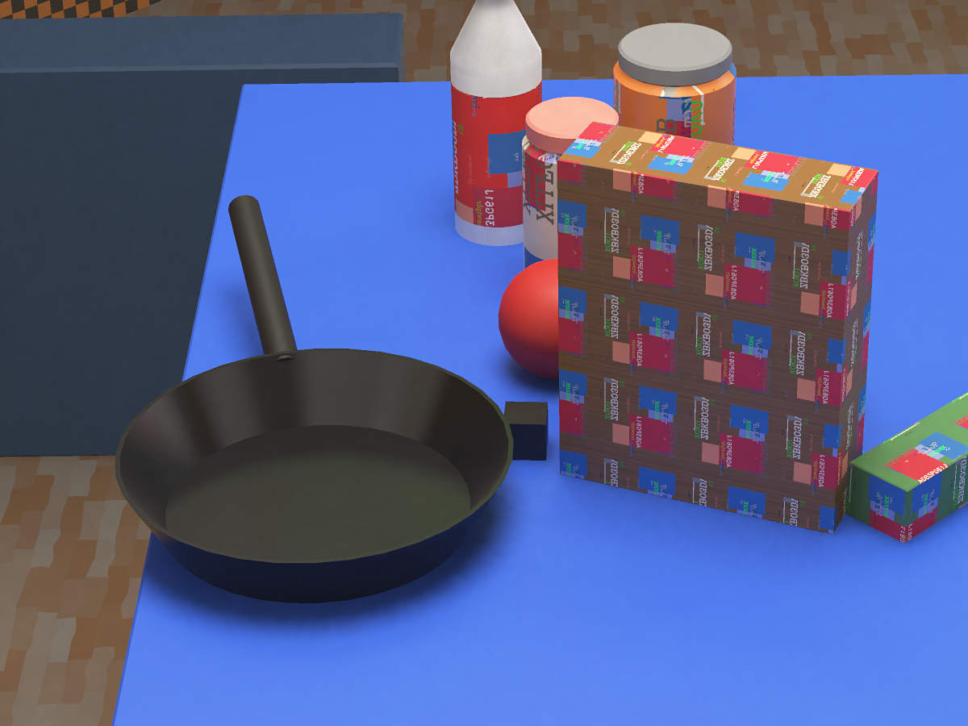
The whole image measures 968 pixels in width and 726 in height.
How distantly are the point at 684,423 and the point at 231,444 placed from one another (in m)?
0.29

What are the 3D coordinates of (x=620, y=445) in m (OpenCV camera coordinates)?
(0.083, 0.050, 1.688)

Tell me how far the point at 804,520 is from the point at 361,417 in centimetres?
29.6

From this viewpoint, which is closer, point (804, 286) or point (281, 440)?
point (804, 286)

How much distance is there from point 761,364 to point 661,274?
3.10 inches

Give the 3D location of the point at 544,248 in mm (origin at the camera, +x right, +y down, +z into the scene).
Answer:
(41, -77, 1860)

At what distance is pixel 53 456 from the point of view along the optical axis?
332.7cm

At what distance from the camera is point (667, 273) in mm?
1613

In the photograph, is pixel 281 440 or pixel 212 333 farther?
pixel 212 333

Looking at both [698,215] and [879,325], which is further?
[879,325]

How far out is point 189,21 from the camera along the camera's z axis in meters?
3.17

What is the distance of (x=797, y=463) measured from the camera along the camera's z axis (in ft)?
5.38

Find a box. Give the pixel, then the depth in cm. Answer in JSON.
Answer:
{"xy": [713, 322], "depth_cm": 161.7}

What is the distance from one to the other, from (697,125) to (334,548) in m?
0.46

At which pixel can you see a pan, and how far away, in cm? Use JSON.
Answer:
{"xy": [311, 459], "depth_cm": 173.2}

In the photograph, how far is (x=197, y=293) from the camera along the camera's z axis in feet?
10.52

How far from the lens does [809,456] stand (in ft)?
5.36

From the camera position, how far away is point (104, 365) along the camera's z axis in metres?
3.26

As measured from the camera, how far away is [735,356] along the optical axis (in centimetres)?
162.2
